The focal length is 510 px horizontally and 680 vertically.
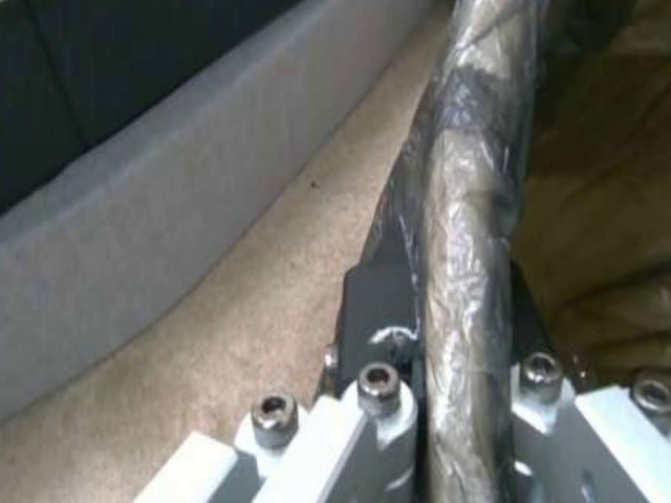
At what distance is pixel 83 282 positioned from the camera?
0.518 m

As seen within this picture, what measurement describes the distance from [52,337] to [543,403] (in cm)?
53.6

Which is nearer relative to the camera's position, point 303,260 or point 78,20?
point 78,20

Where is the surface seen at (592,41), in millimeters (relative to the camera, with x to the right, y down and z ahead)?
(82, -50, 159)

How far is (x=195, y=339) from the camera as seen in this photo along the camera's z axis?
611mm

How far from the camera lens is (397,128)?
0.797 m

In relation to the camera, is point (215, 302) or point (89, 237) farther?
point (215, 302)

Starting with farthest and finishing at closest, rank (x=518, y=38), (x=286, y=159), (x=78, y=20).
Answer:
(x=286, y=159)
(x=78, y=20)
(x=518, y=38)

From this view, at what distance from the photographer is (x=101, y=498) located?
0.514 m

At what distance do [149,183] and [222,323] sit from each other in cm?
15.8

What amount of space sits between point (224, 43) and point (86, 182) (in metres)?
0.186

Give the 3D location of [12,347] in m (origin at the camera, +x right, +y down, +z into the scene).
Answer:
(-0.308, 0.069, 0.501)

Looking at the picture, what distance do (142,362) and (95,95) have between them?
234mm

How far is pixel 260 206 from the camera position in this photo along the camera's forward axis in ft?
2.293

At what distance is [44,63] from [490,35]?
421mm

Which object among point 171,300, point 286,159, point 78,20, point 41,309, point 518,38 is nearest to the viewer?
point 518,38

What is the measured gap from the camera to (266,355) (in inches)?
23.26

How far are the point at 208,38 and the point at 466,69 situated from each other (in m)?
0.475

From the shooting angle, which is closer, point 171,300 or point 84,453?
point 84,453

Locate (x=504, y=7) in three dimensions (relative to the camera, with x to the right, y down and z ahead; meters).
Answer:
(0.044, -0.047, 0.130)

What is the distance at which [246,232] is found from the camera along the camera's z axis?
0.697 meters

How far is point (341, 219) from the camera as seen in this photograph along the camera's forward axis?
69.9 cm

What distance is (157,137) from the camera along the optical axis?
1.725 ft
